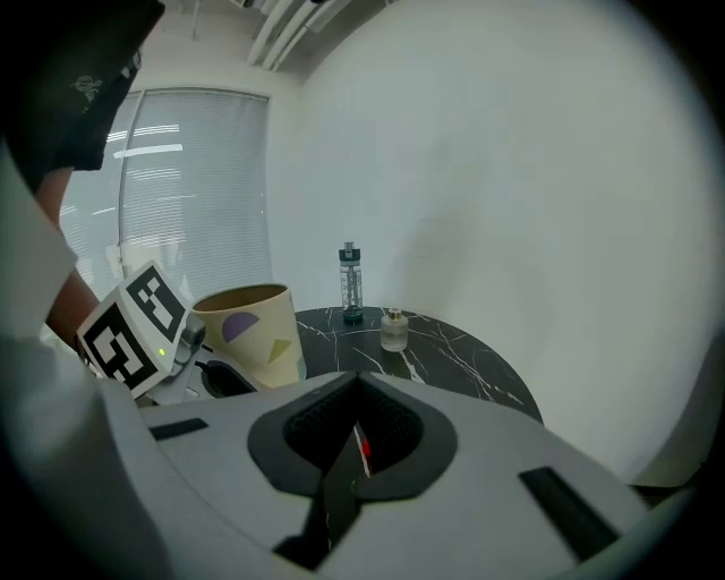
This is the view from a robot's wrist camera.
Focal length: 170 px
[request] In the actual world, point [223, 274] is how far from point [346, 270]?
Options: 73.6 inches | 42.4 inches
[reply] 42.4 inches
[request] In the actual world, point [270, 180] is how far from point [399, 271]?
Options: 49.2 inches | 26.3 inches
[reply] 49.2 inches
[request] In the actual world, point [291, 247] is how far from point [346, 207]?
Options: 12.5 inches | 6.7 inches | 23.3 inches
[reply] 23.3 inches
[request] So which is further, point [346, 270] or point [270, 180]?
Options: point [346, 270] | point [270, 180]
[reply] point [270, 180]
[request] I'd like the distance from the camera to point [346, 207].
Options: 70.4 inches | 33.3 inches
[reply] 33.3 inches
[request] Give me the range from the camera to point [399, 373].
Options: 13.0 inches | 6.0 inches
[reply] 13.0 inches
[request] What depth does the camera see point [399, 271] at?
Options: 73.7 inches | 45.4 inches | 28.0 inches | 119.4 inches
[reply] 28.0 inches
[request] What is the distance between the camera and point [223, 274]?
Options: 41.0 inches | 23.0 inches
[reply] 41.0 inches
